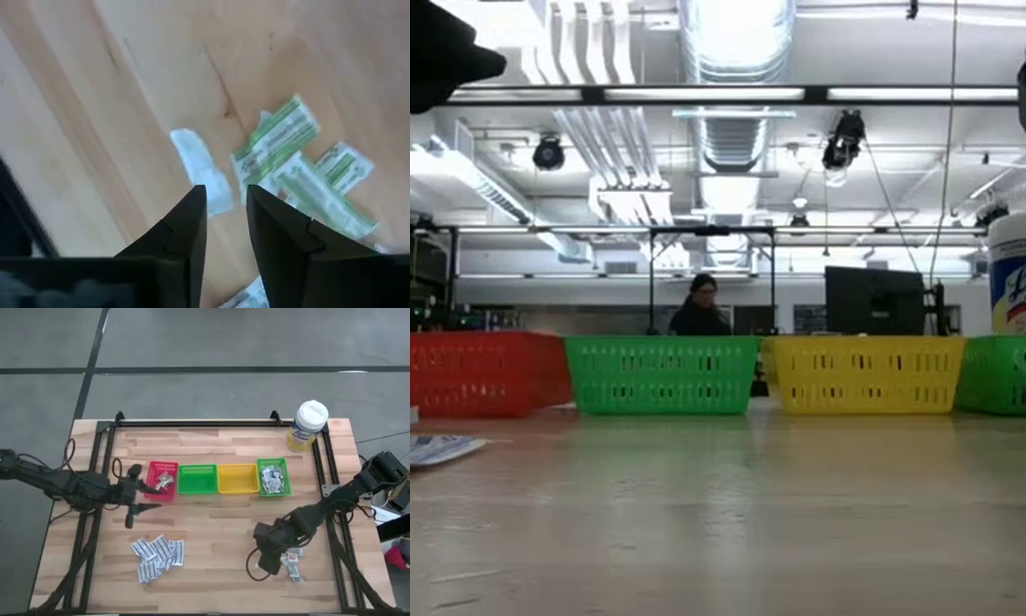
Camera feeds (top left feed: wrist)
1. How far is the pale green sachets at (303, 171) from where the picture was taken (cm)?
about 14.1 centimetres
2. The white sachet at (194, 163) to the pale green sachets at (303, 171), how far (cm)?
about 6.0 centimetres
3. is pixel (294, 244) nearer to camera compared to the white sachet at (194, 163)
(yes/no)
yes
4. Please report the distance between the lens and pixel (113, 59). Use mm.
about 164 millimetres
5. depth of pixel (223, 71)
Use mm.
about 145 millimetres
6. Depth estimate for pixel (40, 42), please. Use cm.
about 17.7 centimetres
